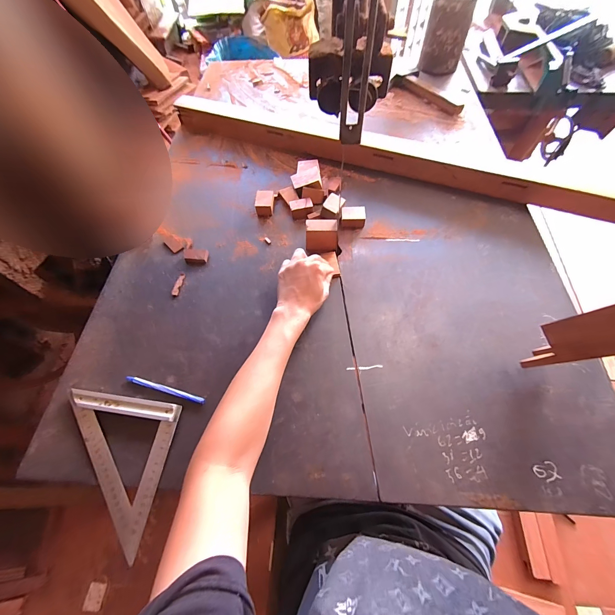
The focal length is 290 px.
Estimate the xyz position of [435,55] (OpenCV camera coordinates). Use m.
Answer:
(0.398, -0.781, 0.909)

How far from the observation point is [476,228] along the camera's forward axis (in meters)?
0.61

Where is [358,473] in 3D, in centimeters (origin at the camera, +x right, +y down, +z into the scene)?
(6.9, 22.7, 40.1)

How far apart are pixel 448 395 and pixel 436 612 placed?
25.6 cm

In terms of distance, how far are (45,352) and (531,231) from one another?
168.5 centimetres

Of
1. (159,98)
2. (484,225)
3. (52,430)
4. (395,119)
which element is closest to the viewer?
(52,430)

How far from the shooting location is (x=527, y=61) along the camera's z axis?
3.096 feet

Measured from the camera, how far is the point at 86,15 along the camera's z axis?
1.29m

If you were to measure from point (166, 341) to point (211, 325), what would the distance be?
0.08 metres

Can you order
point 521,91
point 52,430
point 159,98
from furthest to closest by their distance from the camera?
point 159,98 → point 521,91 → point 52,430

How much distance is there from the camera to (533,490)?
0.38 meters

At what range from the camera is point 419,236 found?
606mm

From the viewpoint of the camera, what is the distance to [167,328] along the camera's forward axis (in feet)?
1.70

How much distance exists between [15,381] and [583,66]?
2.22 metres

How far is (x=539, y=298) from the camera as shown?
0.51m

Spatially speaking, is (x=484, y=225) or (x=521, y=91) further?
(x=521, y=91)

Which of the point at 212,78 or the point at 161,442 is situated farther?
the point at 212,78

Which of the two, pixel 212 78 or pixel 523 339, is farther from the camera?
pixel 212 78

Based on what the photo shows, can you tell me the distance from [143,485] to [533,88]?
141.0cm

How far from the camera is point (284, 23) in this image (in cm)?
178.6

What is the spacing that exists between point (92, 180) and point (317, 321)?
2.623 ft

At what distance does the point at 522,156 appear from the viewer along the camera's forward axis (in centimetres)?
136.2

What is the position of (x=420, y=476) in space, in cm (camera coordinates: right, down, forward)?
(15.3, 22.9, 39.5)
